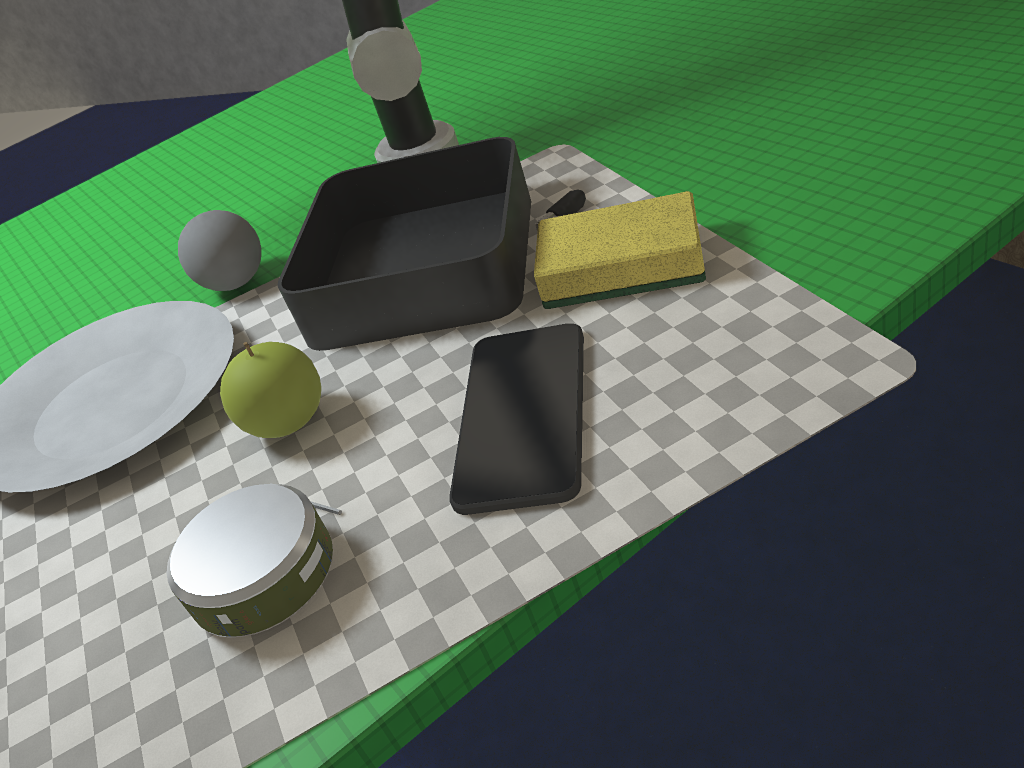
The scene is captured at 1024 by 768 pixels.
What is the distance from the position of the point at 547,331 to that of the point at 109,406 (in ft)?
1.10

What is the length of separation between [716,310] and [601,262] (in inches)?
3.25

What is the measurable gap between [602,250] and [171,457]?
325 mm

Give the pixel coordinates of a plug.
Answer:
[565, 205]

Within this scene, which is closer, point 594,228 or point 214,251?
point 594,228

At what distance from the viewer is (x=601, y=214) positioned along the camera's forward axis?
0.68 metres

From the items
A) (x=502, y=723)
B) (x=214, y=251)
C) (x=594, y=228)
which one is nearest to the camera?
(x=594, y=228)

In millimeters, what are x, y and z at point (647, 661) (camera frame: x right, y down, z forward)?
(217, 444, 1507)

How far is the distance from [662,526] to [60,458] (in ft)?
1.41

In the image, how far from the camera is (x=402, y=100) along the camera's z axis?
0.81 meters

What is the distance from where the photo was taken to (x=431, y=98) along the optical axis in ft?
3.32

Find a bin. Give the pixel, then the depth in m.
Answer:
[410,234], 0.784 m

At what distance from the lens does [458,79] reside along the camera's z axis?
1.03m

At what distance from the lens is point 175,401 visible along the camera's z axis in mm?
681

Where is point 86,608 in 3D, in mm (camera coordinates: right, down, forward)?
(-248, 131, 549)

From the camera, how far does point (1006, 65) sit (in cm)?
74.9

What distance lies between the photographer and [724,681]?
1.45m

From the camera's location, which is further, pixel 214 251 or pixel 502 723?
pixel 502 723

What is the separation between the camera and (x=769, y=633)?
1488mm
